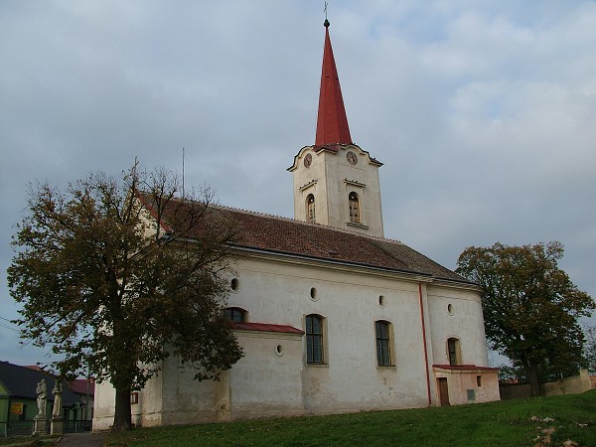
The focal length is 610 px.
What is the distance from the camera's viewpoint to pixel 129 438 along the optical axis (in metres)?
19.1

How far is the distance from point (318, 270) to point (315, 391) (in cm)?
598

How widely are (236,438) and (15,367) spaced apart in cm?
3917

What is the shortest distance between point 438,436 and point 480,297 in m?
25.0

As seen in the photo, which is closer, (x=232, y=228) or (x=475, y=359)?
(x=232, y=228)

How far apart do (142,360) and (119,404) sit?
126 inches

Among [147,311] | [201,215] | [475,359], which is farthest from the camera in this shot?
[475,359]

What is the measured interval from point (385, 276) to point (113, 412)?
51.1ft

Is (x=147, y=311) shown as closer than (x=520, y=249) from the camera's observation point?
Yes

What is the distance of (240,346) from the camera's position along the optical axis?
25281 millimetres

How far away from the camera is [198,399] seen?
24.7m

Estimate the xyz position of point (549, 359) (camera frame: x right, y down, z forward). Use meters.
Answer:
(16.93, 9.12, 40.78)

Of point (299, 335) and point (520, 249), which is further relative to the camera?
point (520, 249)

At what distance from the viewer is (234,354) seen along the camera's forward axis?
22.3 metres

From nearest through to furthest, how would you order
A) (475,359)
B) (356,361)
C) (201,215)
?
(201,215)
(356,361)
(475,359)

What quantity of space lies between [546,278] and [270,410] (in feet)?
78.3

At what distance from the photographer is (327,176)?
138 feet

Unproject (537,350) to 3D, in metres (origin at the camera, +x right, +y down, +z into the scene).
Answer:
(16.05, 8.48, 40.59)

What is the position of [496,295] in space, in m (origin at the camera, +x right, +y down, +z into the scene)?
(13.92, 5.06, 42.59)

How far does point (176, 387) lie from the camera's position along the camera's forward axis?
24266mm

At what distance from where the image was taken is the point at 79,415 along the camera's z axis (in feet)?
193

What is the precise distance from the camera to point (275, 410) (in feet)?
85.0

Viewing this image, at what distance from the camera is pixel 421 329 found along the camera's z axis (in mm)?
34250
